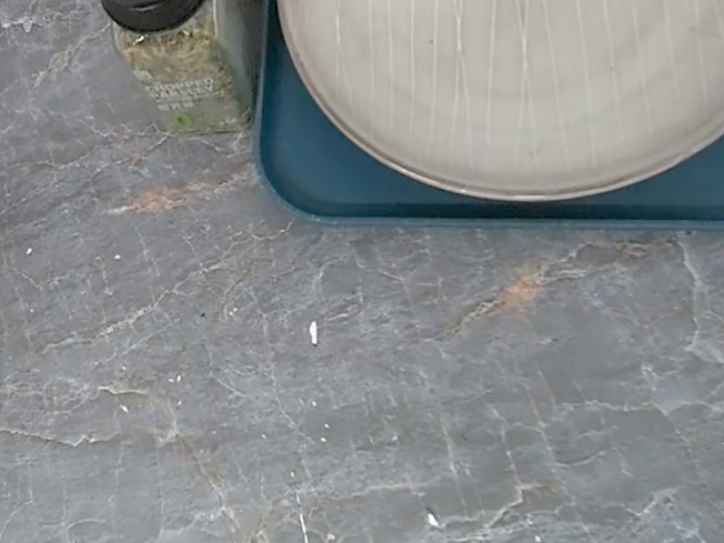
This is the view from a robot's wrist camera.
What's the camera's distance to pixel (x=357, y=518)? Roughly 31.1 centimetres
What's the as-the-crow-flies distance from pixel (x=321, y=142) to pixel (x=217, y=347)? Roughly 9.8 centimetres
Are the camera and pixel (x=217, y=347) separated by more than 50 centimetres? No
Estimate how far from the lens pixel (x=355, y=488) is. Roughly 31.3 centimetres
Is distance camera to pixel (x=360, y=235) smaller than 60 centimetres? Yes
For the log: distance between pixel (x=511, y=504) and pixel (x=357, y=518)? Roughly 5.9 centimetres
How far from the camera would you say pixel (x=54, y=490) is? Roughly 31.5 centimetres
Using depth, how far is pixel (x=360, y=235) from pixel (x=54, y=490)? Roughly 17.2 centimetres
